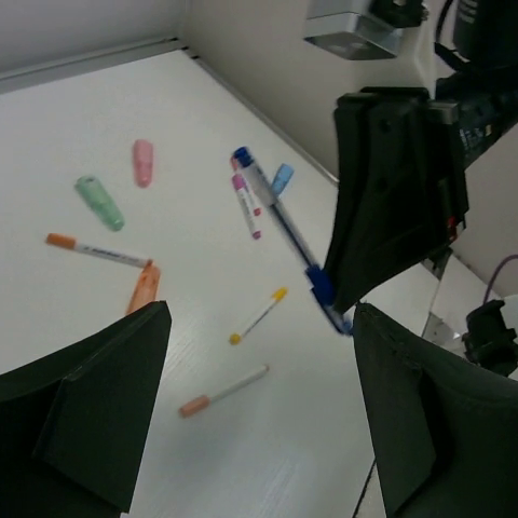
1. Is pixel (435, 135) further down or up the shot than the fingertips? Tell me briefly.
In the shot, pixel (435, 135) appears further up.
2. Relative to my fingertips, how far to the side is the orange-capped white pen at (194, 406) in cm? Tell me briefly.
8 centimeters left, roughly.
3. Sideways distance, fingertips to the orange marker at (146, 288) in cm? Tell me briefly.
For the orange marker at (146, 288): 15 centimeters left.
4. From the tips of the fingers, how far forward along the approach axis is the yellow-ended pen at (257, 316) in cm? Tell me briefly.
Close to 23 centimeters.
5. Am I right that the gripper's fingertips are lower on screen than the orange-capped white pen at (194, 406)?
No.
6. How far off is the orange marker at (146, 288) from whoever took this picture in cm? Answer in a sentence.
Its depth is about 51 centimeters.
